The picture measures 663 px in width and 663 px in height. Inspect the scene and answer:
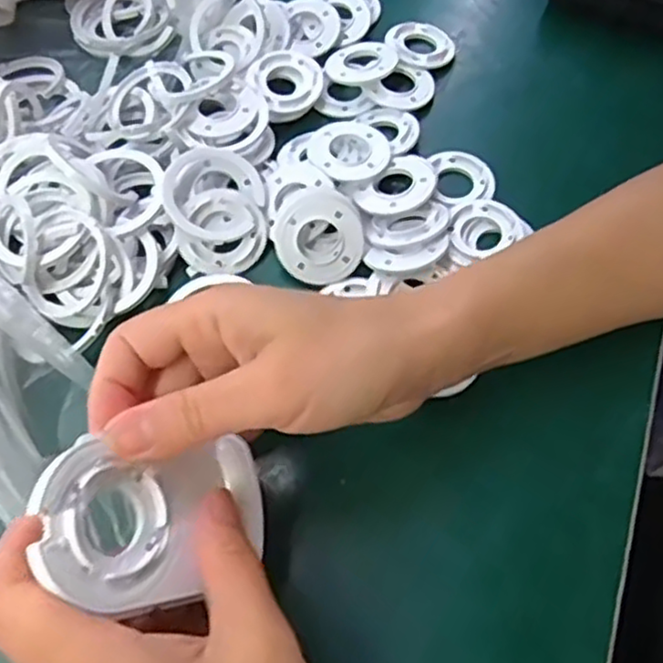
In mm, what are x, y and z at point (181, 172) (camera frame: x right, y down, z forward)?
(-75, -82, 365)

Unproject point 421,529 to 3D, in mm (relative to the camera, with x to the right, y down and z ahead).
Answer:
(39, 81, 305)

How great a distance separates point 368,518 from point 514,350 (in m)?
0.09

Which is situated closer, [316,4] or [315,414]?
[315,414]

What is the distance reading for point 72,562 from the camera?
0.765 ft

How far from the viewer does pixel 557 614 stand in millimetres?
288

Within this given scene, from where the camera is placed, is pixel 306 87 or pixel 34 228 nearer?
pixel 34 228

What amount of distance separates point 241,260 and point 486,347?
0.485 ft

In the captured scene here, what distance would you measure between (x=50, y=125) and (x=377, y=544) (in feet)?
0.95

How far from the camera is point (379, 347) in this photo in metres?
0.25

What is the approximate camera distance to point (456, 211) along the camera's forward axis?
365 mm

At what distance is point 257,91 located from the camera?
39.9 cm

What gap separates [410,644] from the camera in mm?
293

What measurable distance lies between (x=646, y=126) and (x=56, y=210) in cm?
34.6

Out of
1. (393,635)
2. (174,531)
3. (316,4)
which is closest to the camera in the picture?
(174,531)

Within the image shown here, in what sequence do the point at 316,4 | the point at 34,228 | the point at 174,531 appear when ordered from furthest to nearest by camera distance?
the point at 316,4, the point at 34,228, the point at 174,531

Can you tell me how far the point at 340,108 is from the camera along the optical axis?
1.354 feet

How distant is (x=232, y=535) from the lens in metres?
0.26

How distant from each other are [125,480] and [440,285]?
0.429ft

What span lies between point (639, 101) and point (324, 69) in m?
0.20

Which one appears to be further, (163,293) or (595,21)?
(595,21)

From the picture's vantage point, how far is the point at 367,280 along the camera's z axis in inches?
13.95

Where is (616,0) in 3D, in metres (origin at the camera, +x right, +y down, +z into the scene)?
(0.198, -0.230, 0.444)
